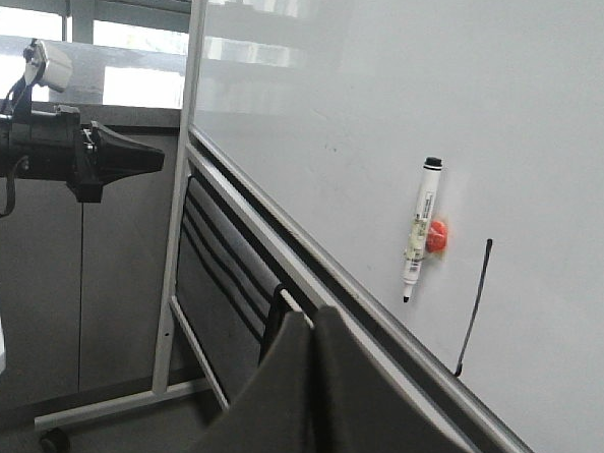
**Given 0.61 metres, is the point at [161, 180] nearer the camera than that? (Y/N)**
N.

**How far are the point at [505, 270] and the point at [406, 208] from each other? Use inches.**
4.6 inches.

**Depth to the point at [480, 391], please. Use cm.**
41.7 centimetres.

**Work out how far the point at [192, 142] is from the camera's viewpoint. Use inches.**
39.3 inches.

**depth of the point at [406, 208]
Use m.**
0.474 metres.

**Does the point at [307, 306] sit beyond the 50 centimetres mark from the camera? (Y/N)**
Y.

